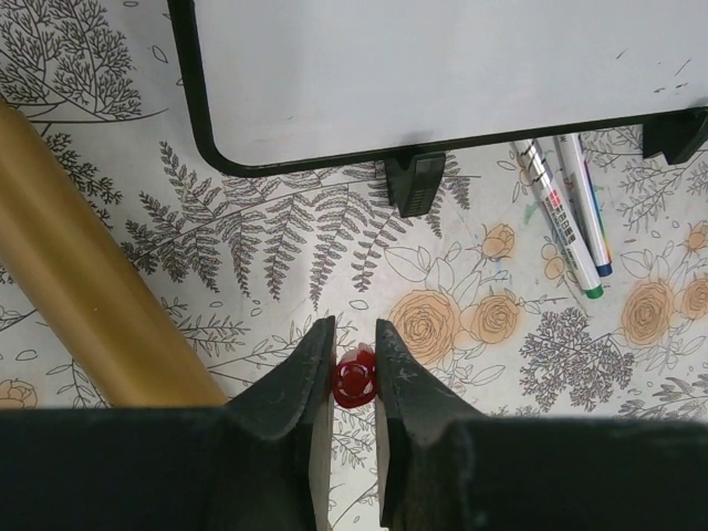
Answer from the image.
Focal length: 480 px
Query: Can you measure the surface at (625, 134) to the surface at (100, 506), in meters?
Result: That's roughly 0.283 m.
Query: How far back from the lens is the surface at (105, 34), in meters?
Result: Roughly 0.169 m.
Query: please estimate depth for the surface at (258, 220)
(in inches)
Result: Depth: 7.8 in.
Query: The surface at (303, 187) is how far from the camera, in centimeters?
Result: Around 20.1 cm.
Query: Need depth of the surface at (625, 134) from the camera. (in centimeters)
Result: 24.8 cm or so.
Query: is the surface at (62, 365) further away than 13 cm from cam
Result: Yep.
